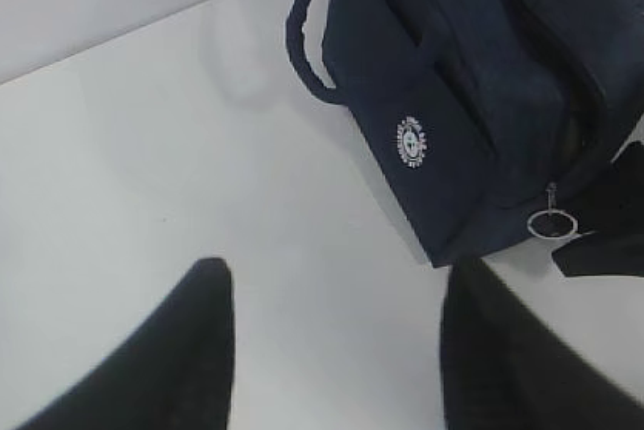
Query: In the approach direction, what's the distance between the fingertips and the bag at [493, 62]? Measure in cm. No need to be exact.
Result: 28 cm
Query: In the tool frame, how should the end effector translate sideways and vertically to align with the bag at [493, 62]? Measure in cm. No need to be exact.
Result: Right: 8 cm and down: 4 cm
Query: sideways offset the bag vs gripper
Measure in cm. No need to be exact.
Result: Right: 8 cm
